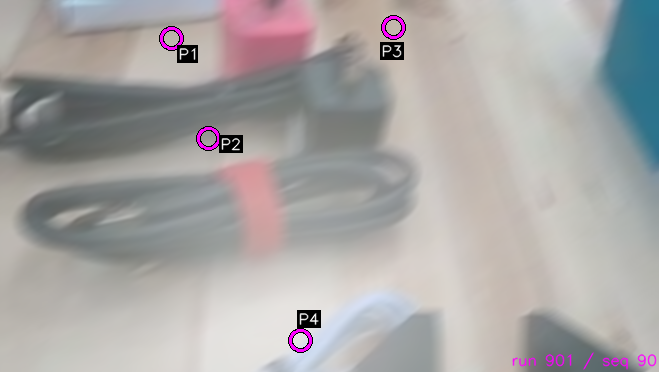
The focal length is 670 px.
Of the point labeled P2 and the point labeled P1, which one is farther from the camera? point labeled P1
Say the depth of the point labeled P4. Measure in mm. 214
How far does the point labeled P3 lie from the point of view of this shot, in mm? 378
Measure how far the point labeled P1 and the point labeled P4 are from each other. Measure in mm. 182
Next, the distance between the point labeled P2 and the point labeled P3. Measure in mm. 147
